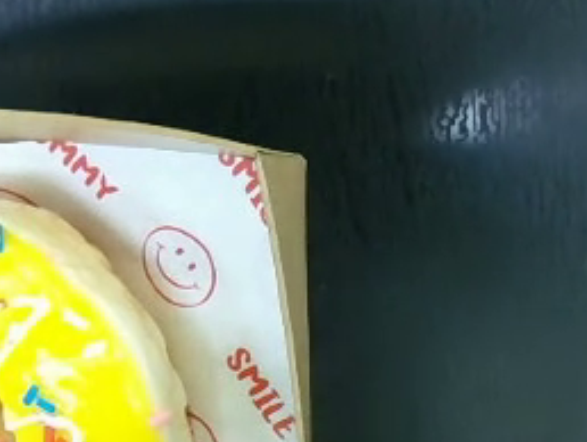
distance from camera to the surface at 533,30 = 0.217 m
the surface at 153,440 z-depth = 0.142 m
depth order the surface at 472,349 vs the paper-lined box at 246,199 - farther = the surface at 472,349
distance from camera to the surface at 142,85 = 0.230 m
